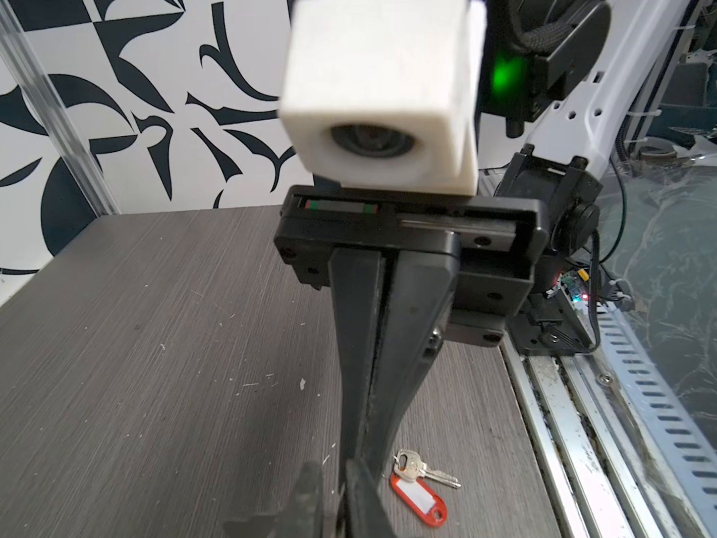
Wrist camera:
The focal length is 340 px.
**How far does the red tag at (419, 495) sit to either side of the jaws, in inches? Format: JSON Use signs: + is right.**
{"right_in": 2.8}

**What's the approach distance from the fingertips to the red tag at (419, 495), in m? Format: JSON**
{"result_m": 0.107}

